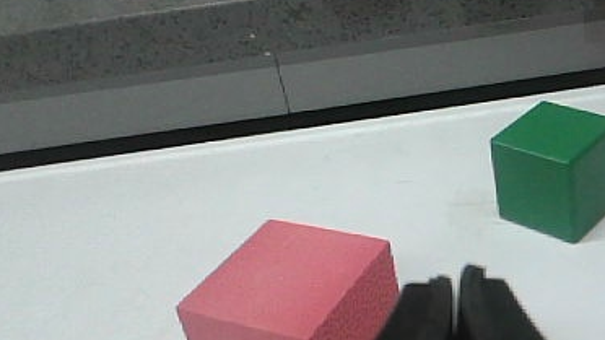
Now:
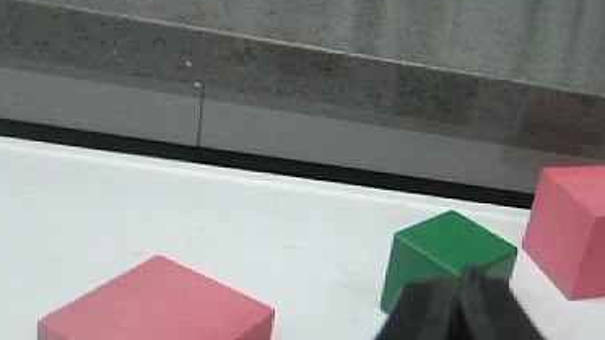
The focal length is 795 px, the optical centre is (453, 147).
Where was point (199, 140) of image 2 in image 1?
[288, 107]
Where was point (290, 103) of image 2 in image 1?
[359, 45]
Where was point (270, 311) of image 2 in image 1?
[385, 243]
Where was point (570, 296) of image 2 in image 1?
out of view
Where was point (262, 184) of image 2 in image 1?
[358, 131]
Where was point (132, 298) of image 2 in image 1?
[255, 265]
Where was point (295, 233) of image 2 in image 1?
[399, 168]
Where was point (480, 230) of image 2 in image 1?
[577, 113]
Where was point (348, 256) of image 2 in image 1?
[456, 175]
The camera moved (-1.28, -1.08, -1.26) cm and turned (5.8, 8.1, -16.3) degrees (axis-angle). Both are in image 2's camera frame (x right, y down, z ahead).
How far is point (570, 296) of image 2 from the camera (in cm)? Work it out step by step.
Match in image 1: out of view, so can't triangulate
Depth ≈ 47.3 cm
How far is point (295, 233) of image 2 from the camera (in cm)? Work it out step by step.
Match in image 1: (399, 168)
Lens distortion: small
Without the rotation = (399, 168) rotated by (-5.8, -8.1, 16.3) degrees = (269, 217)
Parallax in x = 269 − 295 = -26 px
Pixels from centre = 269 − 453 = -184 px
Depth = (focal length × move right − pixels from centre × move ahead) ÷ parallax = (795 × (-1.28) − (-184) × (-1.26)) ÷ (-26) = (-1017.6 − 231.84) ÷ (-26) = -1249.44 ÷ (-26) = 48.1 cm
